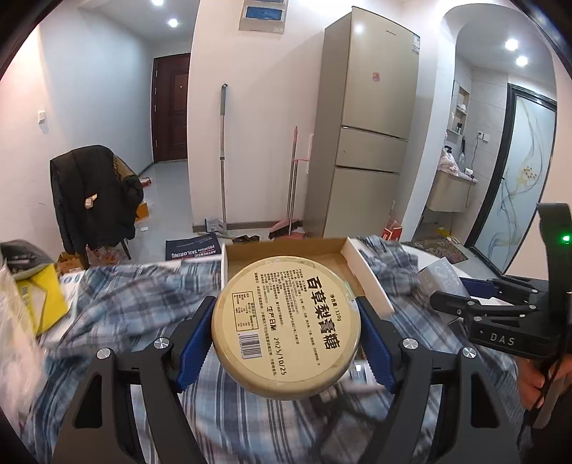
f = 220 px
Question: Now find how far the spot at x=134, y=185 is from the spot at x=317, y=352. (Unit: meters)
Answer: 1.416 meters.

Question: Between the spot at x=213, y=319 and the spot at x=246, y=282, how far is it in meters?
Answer: 0.023 meters.

Question: Please compute the straight-line distance between the spot at x=195, y=324 and the spot at x=120, y=179. (Unit: meters)
Answer: 1.407 meters.

